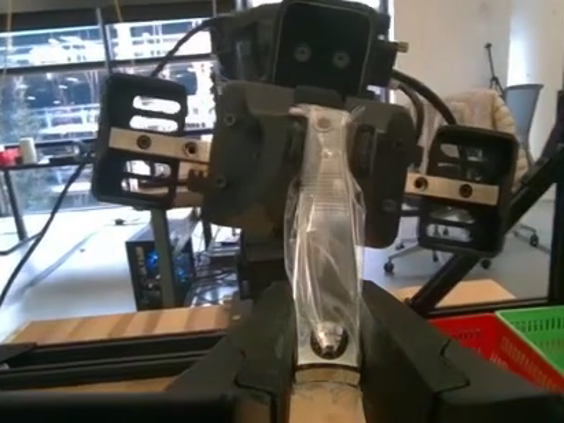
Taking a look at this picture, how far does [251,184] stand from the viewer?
174 mm

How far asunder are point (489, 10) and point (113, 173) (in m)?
4.63

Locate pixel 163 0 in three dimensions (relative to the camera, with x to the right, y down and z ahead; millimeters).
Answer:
(-1062, -1895, 4051)

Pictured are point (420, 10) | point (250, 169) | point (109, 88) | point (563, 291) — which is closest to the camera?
point (250, 169)

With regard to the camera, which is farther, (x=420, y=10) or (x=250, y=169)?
(x=420, y=10)

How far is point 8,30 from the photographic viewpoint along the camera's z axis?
411.9 centimetres

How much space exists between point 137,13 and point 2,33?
4.297 feet

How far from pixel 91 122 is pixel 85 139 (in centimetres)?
16.7

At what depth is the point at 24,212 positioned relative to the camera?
424.4 centimetres

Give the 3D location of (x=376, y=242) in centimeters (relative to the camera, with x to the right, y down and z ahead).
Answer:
(3.9, 1.3, 18.3)

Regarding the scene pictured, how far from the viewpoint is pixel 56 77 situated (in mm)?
4221

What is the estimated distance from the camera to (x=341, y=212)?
0.382 feet

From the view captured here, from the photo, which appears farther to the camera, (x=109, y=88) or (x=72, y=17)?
(x=72, y=17)

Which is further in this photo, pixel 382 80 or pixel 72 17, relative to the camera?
pixel 72 17

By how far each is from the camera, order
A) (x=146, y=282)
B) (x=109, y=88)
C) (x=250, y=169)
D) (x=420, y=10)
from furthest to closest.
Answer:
(x=420, y=10) > (x=146, y=282) > (x=109, y=88) > (x=250, y=169)

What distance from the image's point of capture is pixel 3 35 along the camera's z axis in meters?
4.17

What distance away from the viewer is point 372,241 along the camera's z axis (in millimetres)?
182

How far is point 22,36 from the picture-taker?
13.668ft

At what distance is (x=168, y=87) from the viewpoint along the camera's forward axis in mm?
199

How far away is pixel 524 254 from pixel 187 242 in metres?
2.33

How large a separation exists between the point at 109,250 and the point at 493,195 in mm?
3809

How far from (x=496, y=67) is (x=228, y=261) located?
122.33 inches

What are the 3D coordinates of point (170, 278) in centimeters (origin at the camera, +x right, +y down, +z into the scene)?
(-47.8, 28.8, 191.2)
